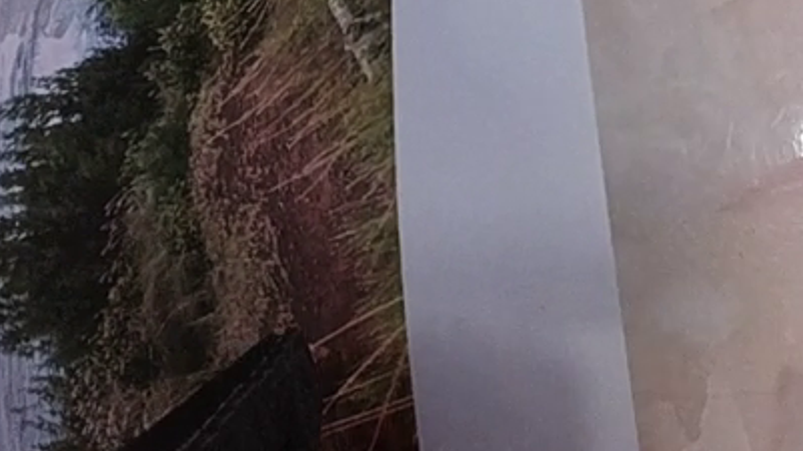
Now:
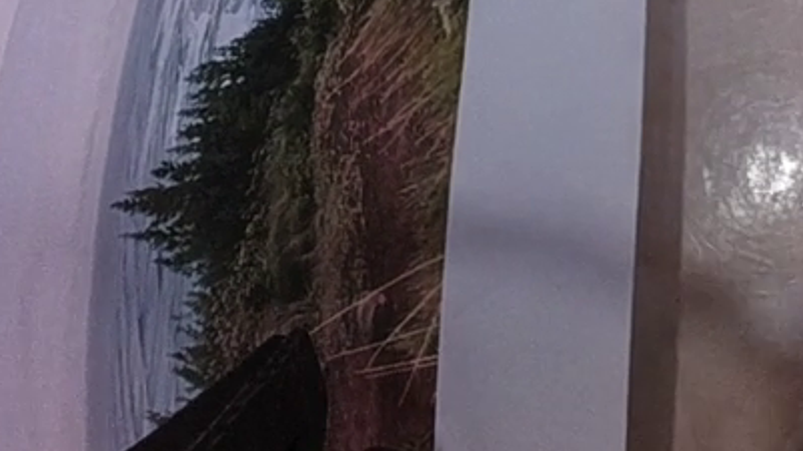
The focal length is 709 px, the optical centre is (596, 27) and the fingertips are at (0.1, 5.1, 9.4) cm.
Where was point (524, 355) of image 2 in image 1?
[514, 375]
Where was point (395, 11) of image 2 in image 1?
[294, 51]
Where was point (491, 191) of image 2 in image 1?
[451, 229]
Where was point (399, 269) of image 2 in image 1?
[344, 318]
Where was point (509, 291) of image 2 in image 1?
[487, 319]
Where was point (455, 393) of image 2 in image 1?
[439, 430]
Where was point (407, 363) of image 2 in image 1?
[371, 412]
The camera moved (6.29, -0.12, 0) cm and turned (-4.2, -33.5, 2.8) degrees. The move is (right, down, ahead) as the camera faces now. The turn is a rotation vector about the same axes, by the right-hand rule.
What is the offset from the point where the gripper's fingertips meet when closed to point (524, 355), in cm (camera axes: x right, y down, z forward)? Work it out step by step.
Same point in image 1: (514, 375)
Lens distortion: large, but it mostly cancels out here
With the camera's turn undone = (514, 375) rotated by (4.2, 33.5, -2.8) degrees = (970, 341)
Disparity in x = 970 − 524 = 446 px
Pixels from centre = 970 − 596 = 374 px
Depth = (focal length × move right − pixels from centre × move ahead) / disparity = (709 × 6.29 − 374 × 0) / 446 = (4459.61 − 0) / 446 = 4459.61 / 446 = 10.0 cm
Right of the camera ≈ -1.1 cm
Down from the camera ≈ 5.0 cm
From the fingertips = (right, down, depth) − fingertips = (-1.1, 5.0, 10.0) − (0.1, 5.1, 9.4) = (-1.2, -0.1, 0.6) cm
Would closing now pinch that exact spot? maybe
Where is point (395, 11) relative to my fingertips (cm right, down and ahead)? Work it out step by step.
Same point in image 1: (294, 51)
Lens distortion: large, but it mostly cancels out here
With the camera's turn undone = (294, 51) rotated by (4.2, 33.5, -2.8) degrees = (727, 1)
Disparity in x = 727 − 395 = 332 px
Pixels from centre = 727 − 596 = 131 px
Depth = (focal length × move right − pixels from centre × move ahead) / disparity = (709 × 6.29 − 131 × 0) / 332 = (4459.61 − 0) / 332 = 4459.61 / 332 = 13.4 cm
Right of the camera = (x − centre x) × depth / focal length = (395 − 596) × 13.4 / 709 = -3.8 cm
Down from the camera = (y − centre y) × depth / focal length = (11 − 27) × 13.4 / 709 = -0.3 cm
From the fingertips = (right, down, depth) − fingertips = (-3.8, -0.3, 13.4) − (0.1, 5.1, 9.4) = (-3.9, -5.4, 4.0) cm
Would closing now pinch that exact spot? no
